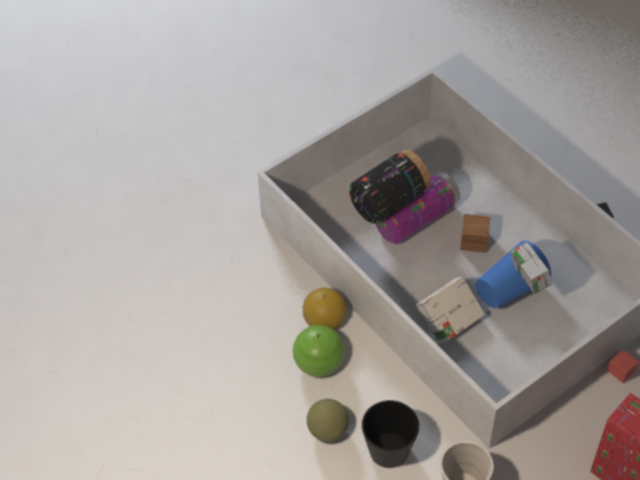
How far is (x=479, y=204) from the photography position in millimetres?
2270

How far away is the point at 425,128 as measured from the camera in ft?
7.827

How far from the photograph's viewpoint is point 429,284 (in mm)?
2164

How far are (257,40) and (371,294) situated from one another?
0.734m

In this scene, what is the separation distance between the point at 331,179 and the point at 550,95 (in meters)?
0.473

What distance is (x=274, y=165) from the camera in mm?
2180

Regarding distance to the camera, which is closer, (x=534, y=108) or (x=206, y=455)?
(x=206, y=455)

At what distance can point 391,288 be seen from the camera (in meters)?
2.160

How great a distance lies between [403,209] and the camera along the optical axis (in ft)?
7.143

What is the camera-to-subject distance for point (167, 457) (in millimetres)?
1972

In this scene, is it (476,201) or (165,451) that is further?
(476,201)

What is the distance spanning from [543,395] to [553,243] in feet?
1.119

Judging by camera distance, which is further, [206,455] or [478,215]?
[478,215]

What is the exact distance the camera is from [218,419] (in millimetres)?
2012

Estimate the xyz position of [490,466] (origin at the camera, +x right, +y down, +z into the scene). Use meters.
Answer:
(0.253, 0.336, 1.873)

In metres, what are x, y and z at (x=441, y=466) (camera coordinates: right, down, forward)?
(0.180, 0.335, 1.868)

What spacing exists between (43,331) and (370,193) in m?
0.596
